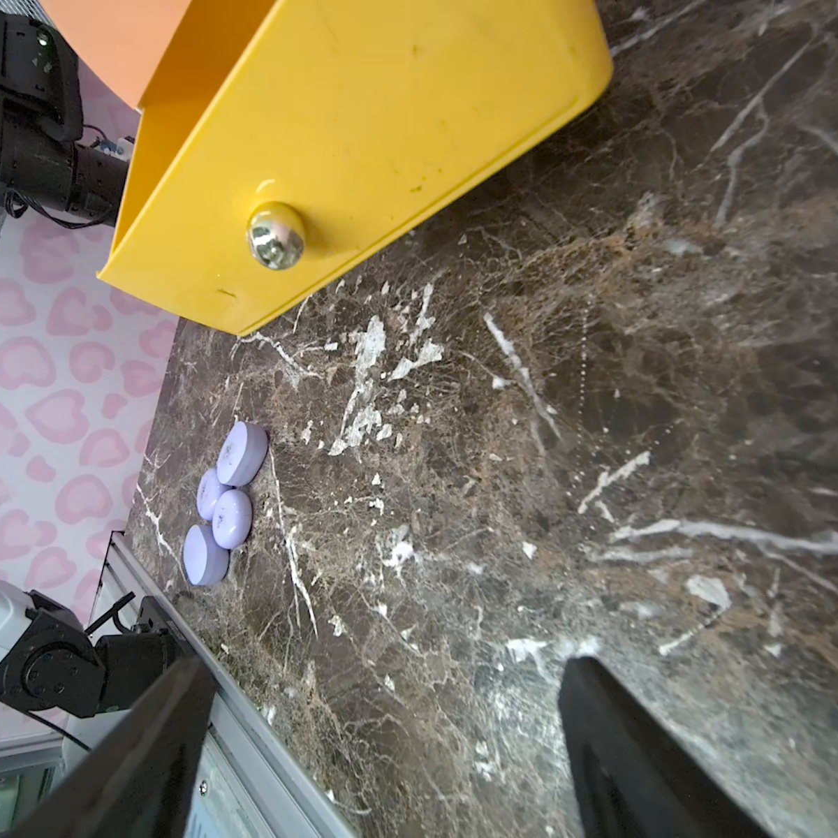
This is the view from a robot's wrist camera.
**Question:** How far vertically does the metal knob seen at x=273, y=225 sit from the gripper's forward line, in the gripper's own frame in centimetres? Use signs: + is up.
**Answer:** 7.1

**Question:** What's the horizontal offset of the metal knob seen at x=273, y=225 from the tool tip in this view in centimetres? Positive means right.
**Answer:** -3.9

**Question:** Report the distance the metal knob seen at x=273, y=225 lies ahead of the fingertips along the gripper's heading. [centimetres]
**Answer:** 12.0

